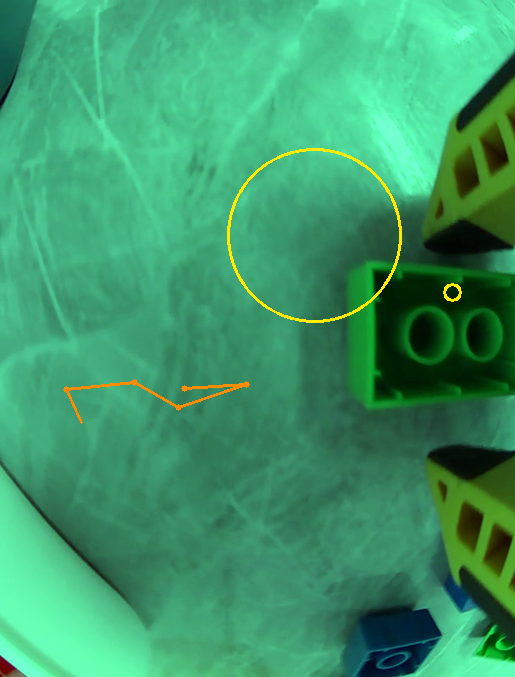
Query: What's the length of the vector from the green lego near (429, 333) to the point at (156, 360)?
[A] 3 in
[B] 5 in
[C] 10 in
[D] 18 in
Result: A
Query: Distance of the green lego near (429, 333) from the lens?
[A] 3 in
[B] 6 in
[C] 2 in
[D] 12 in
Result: A
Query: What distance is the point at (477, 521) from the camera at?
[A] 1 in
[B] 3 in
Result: B
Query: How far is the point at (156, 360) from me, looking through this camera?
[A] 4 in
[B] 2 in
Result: A
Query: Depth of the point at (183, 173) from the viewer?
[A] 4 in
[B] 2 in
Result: A
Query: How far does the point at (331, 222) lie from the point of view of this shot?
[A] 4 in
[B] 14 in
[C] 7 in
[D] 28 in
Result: A
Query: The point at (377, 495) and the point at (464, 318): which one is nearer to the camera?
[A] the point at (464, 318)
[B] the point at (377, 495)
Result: A
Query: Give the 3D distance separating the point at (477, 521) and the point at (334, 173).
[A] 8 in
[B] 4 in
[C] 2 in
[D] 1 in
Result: B
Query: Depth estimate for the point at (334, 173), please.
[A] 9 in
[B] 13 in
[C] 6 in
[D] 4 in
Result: D
